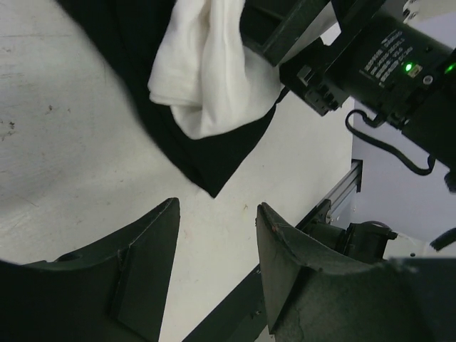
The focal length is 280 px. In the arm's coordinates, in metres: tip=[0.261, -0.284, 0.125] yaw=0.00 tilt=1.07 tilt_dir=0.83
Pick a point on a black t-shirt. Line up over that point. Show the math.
Black t-shirt: pixel (125, 28)
Where the gripper would land: (112, 178)
Offset right in the image: about 0.007 m
Offset up in the image: about 0.107 m
Image right, in the arm's axes = (cos(yaw), sin(yaw)) = (cos(0.00), sin(0.00)) = (1.000, 0.000)
Image up, in the arm's axes = (-sin(yaw), cos(yaw)) = (0.000, 1.000)
Move = offset right * image right + offset up * image up = 0.007 * (1.000, 0.000) + 0.107 * (0.000, 1.000) = (0.007, 0.107) m
Target = tip + move = (0.261, -0.284) + (0.007, 0.107) = (0.268, -0.177) m
Distance to move = sqrt(0.007^2 + 0.107^2) = 0.107 m
Lined up before moving (within 0.02 m)? 0.107 >= 0.02, so no
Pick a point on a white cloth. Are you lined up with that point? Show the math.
White cloth: pixel (217, 85)
Where the gripper would land: (112, 178)
Offset right in the image: about 0.036 m
Offset up in the image: about 0.068 m
Image right, in the arm's axes = (cos(yaw), sin(yaw)) = (cos(0.00), sin(0.00)) = (1.000, 0.000)
Image up, in the arm's axes = (-sin(yaw), cos(yaw)) = (0.000, 1.000)
Move = offset right * image right + offset up * image up = 0.036 * (1.000, 0.000) + 0.068 * (0.000, 1.000) = (0.036, 0.068) m
Target = tip + move = (0.261, -0.284) + (0.036, 0.068) = (0.297, -0.216) m
Distance to move = sqrt(0.036^2 + 0.068^2) = 0.077 m
Lined up (within 0.02 m)? 0.077 >= 0.02, so no
